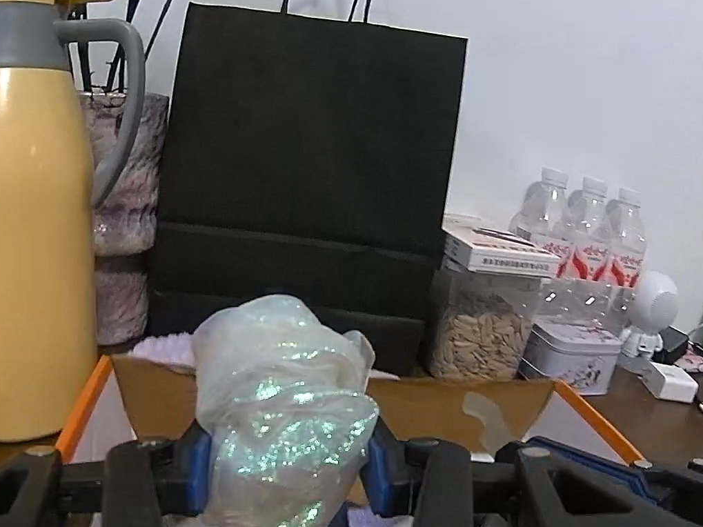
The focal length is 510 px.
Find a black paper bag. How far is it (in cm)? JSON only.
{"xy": [308, 186], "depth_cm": 43.6}
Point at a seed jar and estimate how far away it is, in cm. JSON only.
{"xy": [481, 331], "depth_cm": 47.1}
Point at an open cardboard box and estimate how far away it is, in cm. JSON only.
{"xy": [426, 400], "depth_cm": 33.7}
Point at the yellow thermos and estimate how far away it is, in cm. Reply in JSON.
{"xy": [5, 248], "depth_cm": 27.7}
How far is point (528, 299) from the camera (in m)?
0.456
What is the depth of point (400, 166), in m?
0.426
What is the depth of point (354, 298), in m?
0.464
